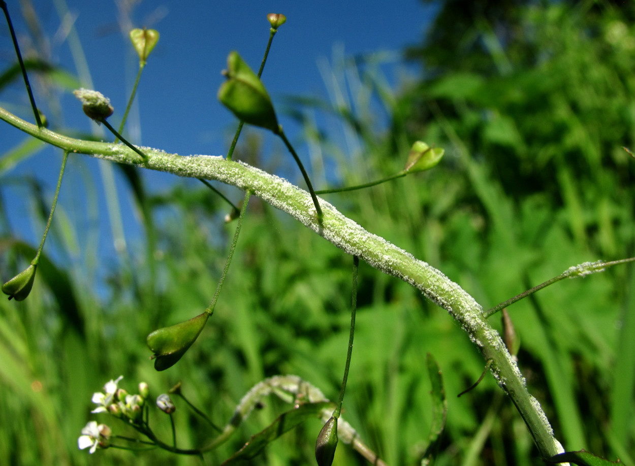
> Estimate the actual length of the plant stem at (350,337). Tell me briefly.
It measures roughly 0.015m.
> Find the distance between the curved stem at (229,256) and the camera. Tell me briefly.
It's 0.050m away.
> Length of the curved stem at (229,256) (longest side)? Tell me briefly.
It comes to about 0.012m.
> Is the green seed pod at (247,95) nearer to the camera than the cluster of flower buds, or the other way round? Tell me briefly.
The green seed pod is nearer.
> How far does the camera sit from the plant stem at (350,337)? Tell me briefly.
Somewhere near 0.051m.
